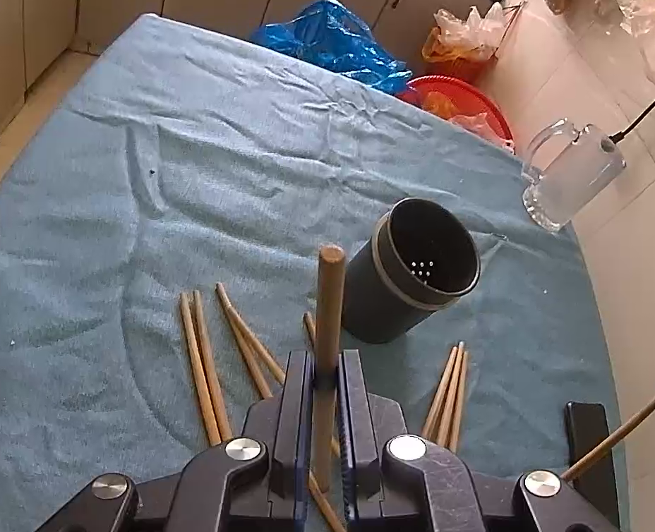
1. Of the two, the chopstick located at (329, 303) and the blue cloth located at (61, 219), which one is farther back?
blue cloth
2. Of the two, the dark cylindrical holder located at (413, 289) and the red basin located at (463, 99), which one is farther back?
red basin
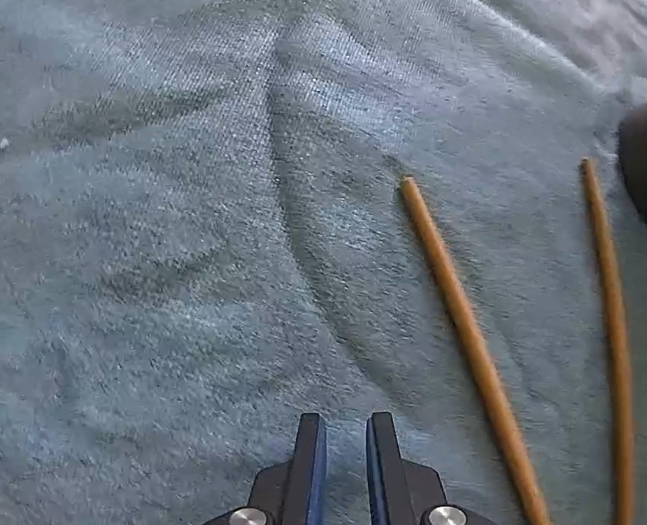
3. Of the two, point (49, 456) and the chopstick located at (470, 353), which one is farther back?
chopstick located at (470, 353)
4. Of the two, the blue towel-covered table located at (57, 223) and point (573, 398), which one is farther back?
point (573, 398)
